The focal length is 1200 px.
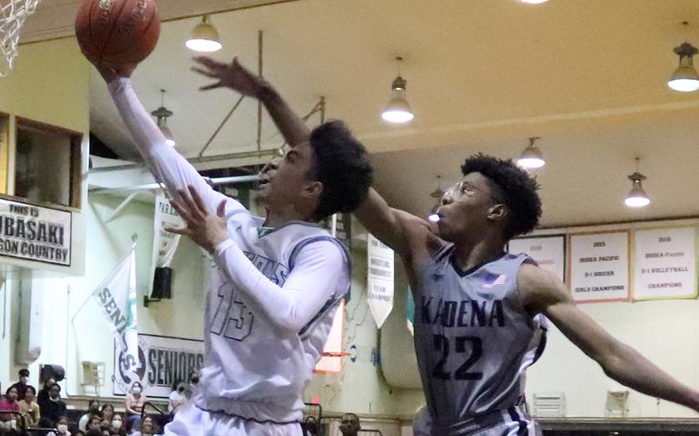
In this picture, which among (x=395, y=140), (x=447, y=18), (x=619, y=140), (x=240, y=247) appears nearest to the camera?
(x=240, y=247)

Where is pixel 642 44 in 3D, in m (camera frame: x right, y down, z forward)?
(2.91, -1.72, 11.99)

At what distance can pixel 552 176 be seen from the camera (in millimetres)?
19463

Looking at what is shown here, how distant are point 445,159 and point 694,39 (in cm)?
783

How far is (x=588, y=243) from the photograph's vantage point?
823 inches

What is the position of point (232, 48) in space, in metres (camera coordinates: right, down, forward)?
(-1.34, -1.95, 13.84)

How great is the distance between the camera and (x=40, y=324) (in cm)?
1657

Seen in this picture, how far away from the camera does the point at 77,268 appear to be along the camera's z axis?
15.9 m

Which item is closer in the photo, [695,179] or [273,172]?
[273,172]

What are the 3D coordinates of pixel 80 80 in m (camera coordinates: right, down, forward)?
(-3.66, -1.88, 16.36)

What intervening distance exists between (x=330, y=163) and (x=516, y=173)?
24.4 inches

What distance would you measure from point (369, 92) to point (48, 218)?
180 inches

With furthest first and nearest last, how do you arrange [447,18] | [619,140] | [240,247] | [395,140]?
[619,140] → [395,140] → [447,18] → [240,247]

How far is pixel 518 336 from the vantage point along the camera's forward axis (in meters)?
3.51

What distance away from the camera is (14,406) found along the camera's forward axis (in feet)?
45.3

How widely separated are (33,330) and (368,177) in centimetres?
1379

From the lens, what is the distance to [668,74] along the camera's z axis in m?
12.4

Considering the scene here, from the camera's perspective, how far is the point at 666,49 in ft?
39.6

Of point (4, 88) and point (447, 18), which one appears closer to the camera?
point (447, 18)

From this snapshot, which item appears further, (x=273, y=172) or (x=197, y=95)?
(x=197, y=95)

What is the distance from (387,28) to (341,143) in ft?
31.3

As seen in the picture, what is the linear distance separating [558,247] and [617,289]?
1306 millimetres

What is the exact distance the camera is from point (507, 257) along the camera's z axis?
3.61 metres
